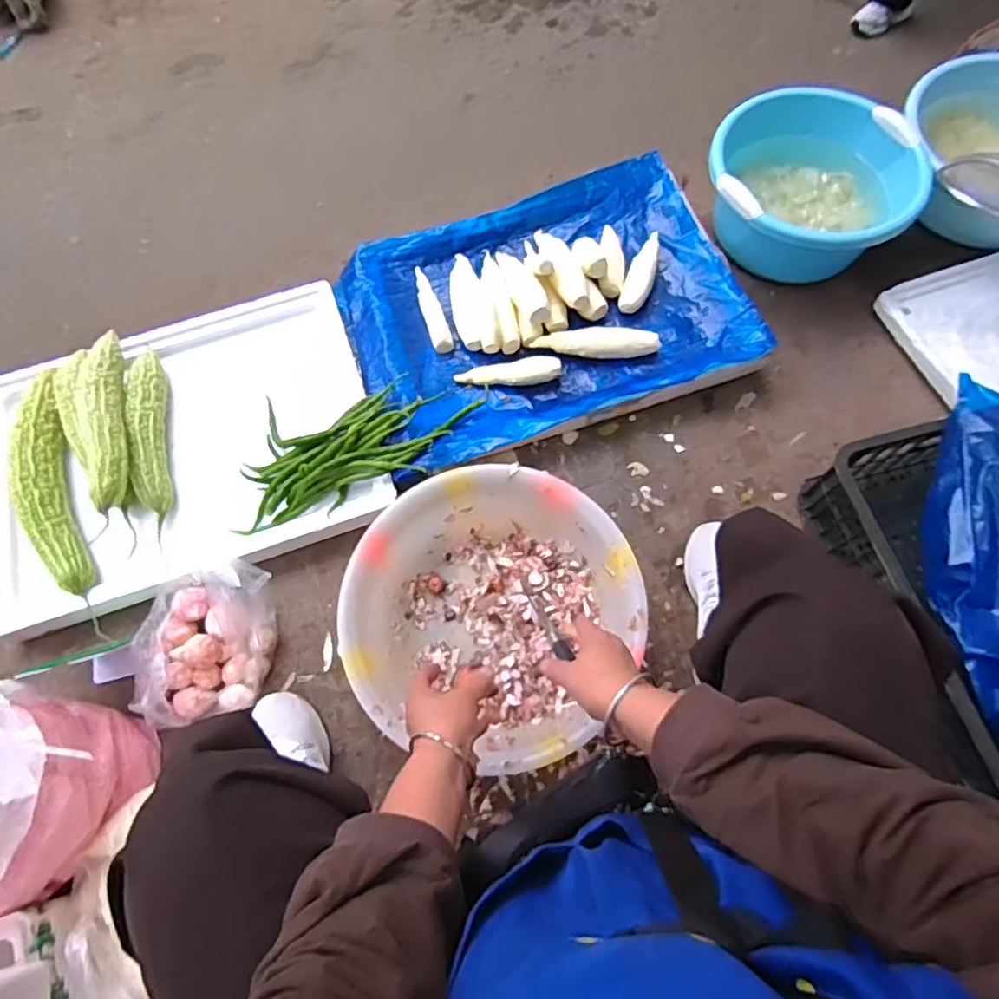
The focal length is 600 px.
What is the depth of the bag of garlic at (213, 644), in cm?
80.9
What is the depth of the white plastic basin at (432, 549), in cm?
81.1
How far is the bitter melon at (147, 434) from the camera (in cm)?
93.4
